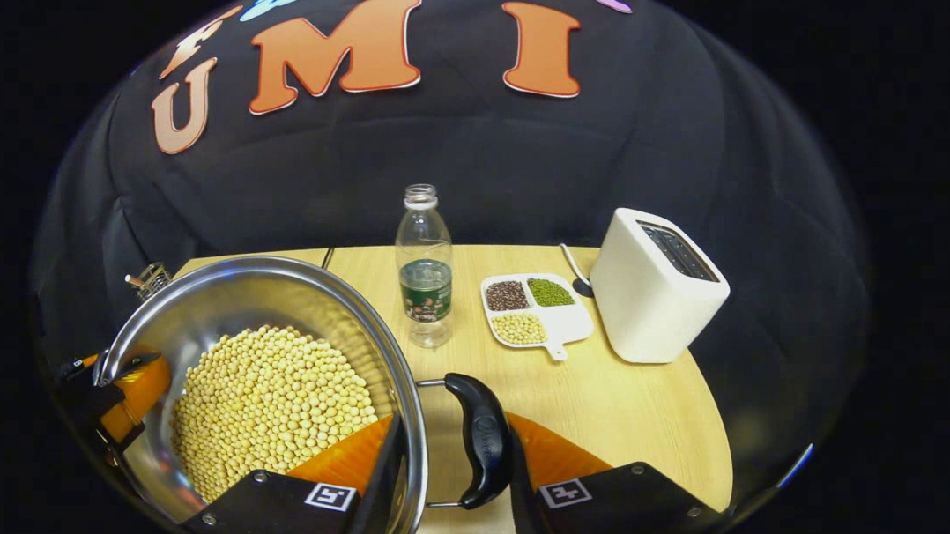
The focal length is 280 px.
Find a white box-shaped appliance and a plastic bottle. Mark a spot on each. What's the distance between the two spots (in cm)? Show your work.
White box-shaped appliance: at (658, 285), depth ~ 25.4 cm
Plastic bottle: at (424, 245), depth ~ 26.9 cm
Gap in the image plane ~ 26.8 cm
Depth gap = 26.9 - 25.4 = 1.5 cm
Distance = sqrt(gap in the image plane**2 + depth gap**2) = sqrt(26.8**2 + 1.5**2) = 26.8 cm
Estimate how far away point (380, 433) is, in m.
0.110
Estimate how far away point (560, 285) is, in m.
0.454
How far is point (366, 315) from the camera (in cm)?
15.2
